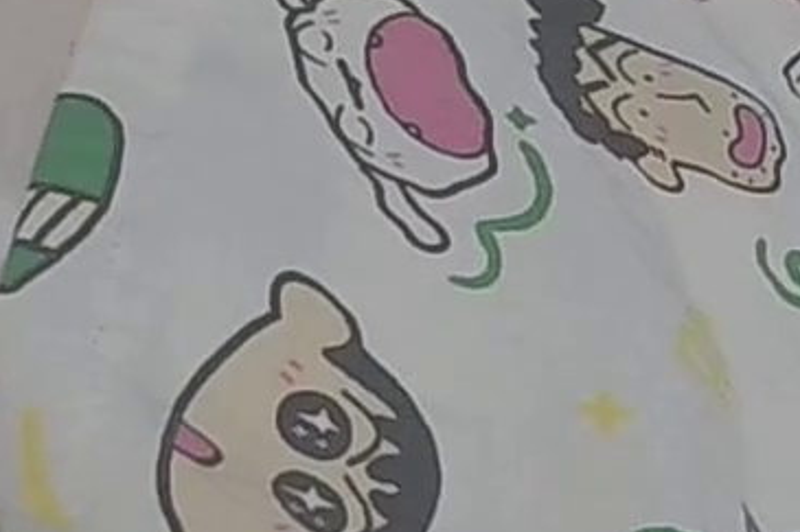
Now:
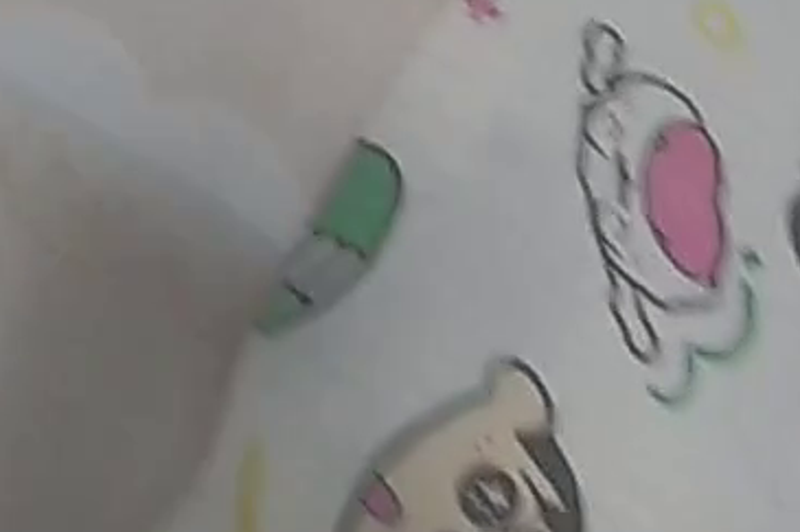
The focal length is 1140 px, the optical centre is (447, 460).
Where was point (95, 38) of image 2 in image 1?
out of view
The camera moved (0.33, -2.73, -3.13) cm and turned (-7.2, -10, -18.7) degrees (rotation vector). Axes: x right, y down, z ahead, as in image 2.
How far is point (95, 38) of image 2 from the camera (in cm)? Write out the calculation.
Match in image 1: out of view, so can't triangulate
Depth by eye ≈ 16.9 cm
